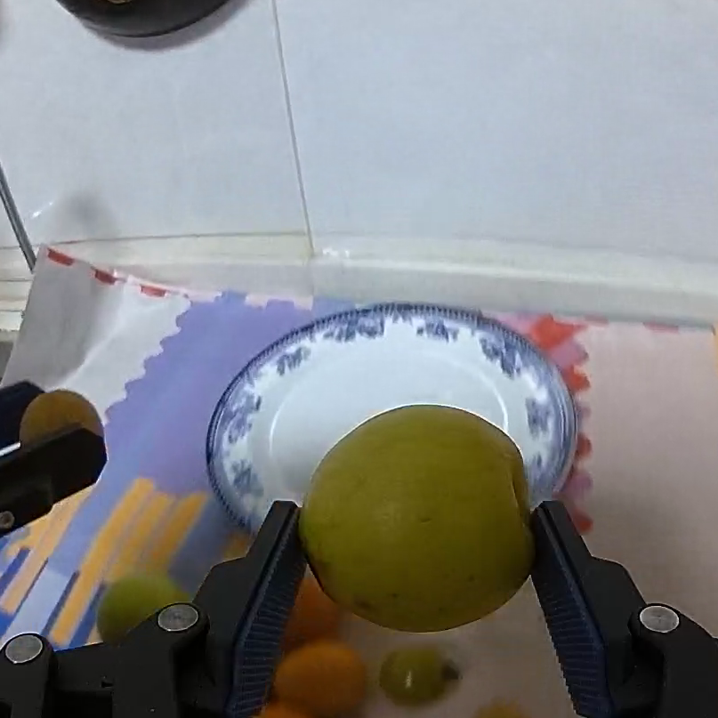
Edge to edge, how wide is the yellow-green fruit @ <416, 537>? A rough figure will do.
Probably around 4 cm.

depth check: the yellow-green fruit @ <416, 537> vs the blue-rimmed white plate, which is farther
The blue-rimmed white plate is the farther one.

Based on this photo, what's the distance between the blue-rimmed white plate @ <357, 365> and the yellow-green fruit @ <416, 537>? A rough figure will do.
28 cm or so.

